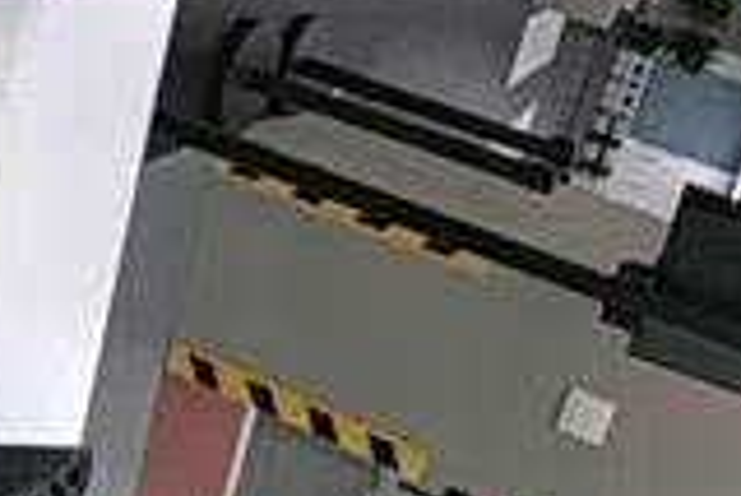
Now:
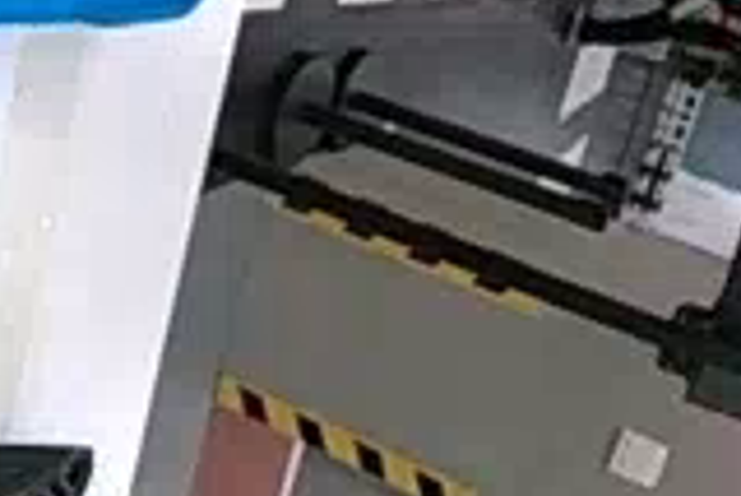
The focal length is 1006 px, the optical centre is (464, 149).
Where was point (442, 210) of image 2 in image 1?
[390, 175]
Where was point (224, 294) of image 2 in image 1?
[173, 262]
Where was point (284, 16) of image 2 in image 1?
out of view
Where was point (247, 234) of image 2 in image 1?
[195, 200]
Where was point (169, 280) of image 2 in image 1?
[115, 231]
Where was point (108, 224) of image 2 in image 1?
[54, 173]
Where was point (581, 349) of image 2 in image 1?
[529, 311]
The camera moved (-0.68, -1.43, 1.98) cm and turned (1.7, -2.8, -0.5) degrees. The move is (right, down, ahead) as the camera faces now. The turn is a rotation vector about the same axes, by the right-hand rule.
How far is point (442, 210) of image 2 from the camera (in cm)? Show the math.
Same point in image 1: (390, 175)
Lens distortion: small
Corrected for the turn = (390, 175) rotated by (-1.7, 2.8, 0.5) degrees = (439, 204)
Shift in y = 204 - 210 = -6 px, too small to triangulate
Depth by eye ~ 275.0 cm
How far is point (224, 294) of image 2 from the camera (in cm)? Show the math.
Same point in image 1: (173, 262)
Lens distortion: small
Corrected for the turn = (173, 262) rotated by (-1.7, 2.8, 0.5) degrees = (224, 288)
Shift in y = 288 - 294 = -6 px, too small to triangulate
Depth by eye ~ 266.4 cm
